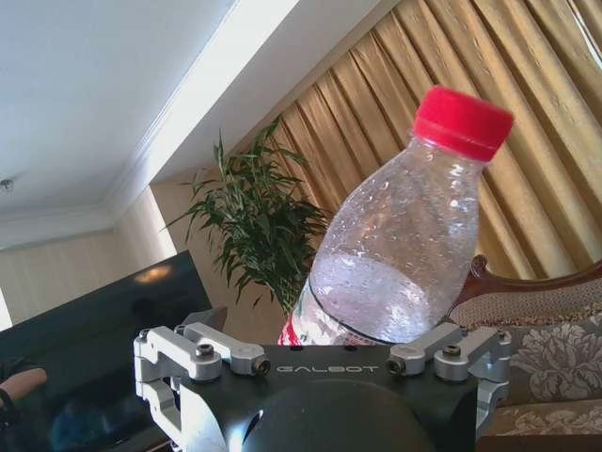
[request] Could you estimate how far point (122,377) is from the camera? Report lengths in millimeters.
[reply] Roughly 2097 mm from the viewpoint.
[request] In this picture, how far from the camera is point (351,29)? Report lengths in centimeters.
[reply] Roughly 207.5 cm.
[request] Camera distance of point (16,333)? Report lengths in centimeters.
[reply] Estimated at 197.5 cm.
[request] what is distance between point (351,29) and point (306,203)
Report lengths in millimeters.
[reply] I'd say 1026 mm.
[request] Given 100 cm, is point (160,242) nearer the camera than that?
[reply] no
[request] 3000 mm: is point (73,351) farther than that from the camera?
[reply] no
